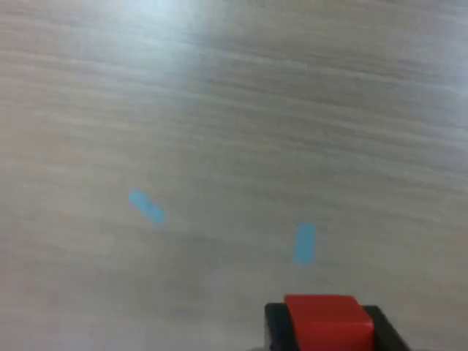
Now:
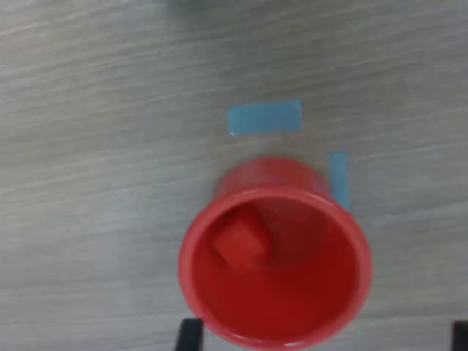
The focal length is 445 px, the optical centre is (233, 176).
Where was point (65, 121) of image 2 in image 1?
out of view
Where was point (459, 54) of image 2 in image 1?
out of view
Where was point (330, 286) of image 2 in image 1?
out of view
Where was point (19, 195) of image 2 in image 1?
out of view
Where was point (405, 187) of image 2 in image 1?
out of view
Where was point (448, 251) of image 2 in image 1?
out of view
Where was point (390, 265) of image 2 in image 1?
out of view
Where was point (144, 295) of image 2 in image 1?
out of view
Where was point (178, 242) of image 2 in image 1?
out of view
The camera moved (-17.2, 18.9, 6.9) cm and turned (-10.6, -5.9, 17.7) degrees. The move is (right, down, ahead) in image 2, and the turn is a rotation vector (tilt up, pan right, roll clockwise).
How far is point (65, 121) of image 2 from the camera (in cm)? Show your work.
In image 1: out of view, so can't triangulate
Estimated depth ≈ 27.5 cm
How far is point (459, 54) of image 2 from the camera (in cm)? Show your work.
In image 1: out of view, so can't triangulate
Estimated depth ≈ 24.7 cm
